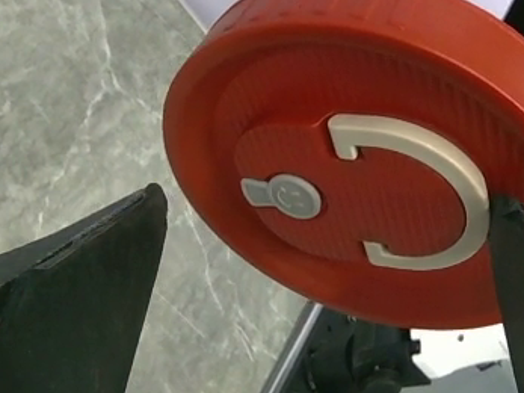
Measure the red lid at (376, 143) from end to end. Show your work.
Real span ≈ 8.0 cm
Endpoints: (219, 21), (487, 228)
Span in the image = √((487 − 219)² + (228 − 21)²) = 339 px
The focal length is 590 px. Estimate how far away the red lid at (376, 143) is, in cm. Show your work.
Distance = focal length × real span ÷ span in the image = 590 × 8.0 ÷ 339 = 13.9 cm
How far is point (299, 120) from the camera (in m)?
0.14
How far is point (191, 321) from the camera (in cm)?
55.6
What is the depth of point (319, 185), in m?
0.15
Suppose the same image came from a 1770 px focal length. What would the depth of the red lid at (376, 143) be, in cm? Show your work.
Distance = focal length × real span ÷ span in the image = 1770 × 8.0 ÷ 339 = 41.8 cm
